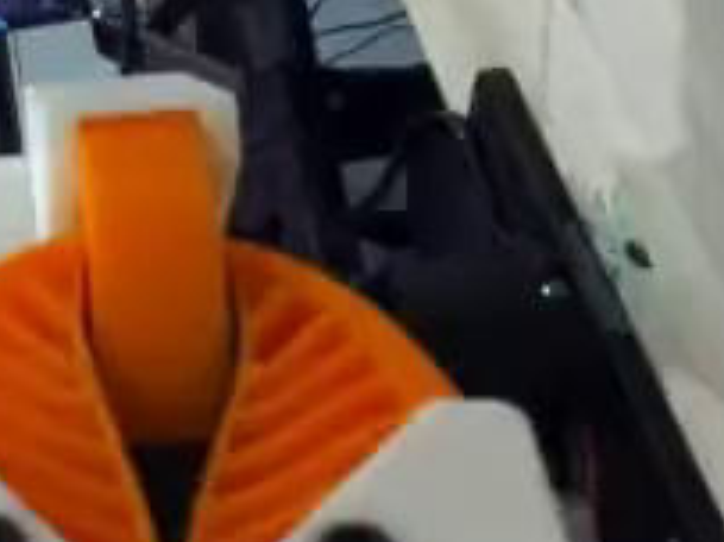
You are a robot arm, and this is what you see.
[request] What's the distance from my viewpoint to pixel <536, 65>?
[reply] ~47.8 centimetres.
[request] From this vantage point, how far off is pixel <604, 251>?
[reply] ~44.8 centimetres.
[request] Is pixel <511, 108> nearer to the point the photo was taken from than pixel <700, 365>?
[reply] No.
